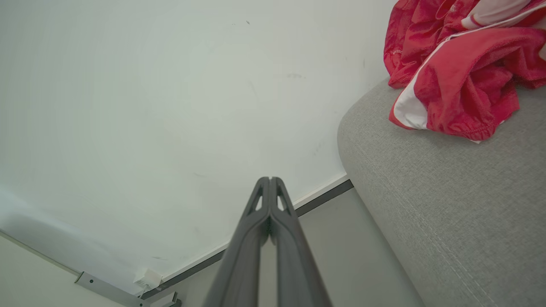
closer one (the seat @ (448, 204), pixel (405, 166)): The seat @ (448, 204).
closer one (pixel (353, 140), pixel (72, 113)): Pixel (353, 140).
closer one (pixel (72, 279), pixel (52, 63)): Pixel (52, 63).
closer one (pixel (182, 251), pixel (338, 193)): Pixel (338, 193).
